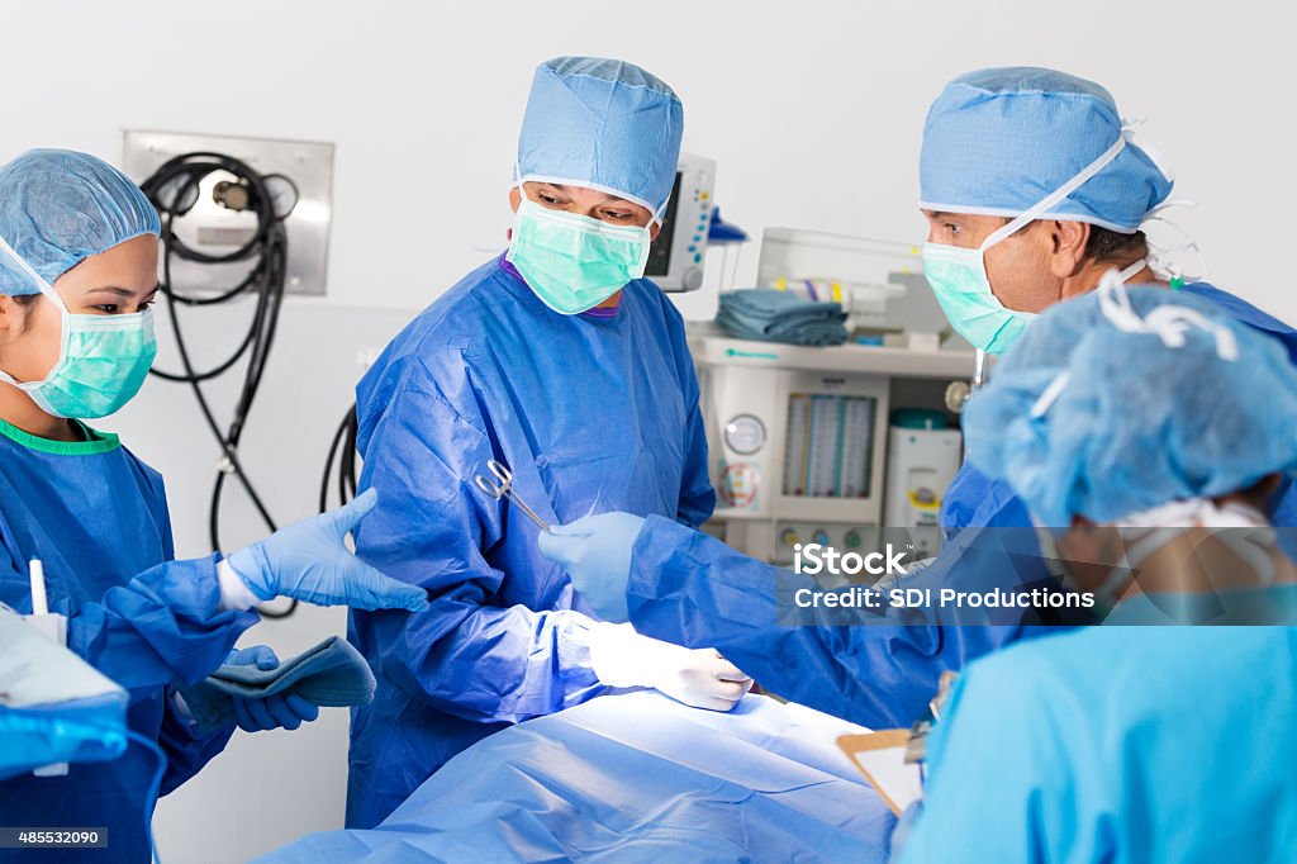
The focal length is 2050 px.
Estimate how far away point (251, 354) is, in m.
3.950
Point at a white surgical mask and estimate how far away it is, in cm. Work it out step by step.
Pixel: (975, 283)
Opposite edges: (950, 319), (1129, 127)
Span in the image = sqrt((1129 - 950)^2 + (319 - 127)^2) = 262 px
True span: about 32.9 cm
Distance = focal length * true span / span in the image = 2050 * 32.9 / 262 = 257.4 cm
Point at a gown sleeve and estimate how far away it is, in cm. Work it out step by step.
Pixel: (456, 574)
Opposite edges: (389, 397), (514, 721)
Span in the image = sqrt((514 - 389)^2 + (721 - 397)^2) = 347 px
True span: about 43.5 cm
Distance = focal length * true span / span in the image = 2050 * 43.5 / 347 = 257.0 cm
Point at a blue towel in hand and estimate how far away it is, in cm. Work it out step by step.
Pixel: (291, 675)
Opposite edges: (185, 701), (373, 672)
Span in the image = sqrt((373 - 185)^2 + (701 - 672)^2) = 190 px
True span: about 22.9 cm
Distance = focal length * true span / span in the image = 2050 * 22.9 / 190 = 247.1 cm
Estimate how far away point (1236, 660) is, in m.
1.762
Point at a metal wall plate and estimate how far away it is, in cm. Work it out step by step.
Pixel: (238, 226)
Opposite edges: (122, 151), (327, 238)
Span in the image = sqrt((327 - 122)^2 + (238 - 151)^2) = 223 px
True span: about 42.7 cm
Distance = focal length * true span / span in the image = 2050 * 42.7 / 223 = 392.5 cm
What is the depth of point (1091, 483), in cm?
176.0
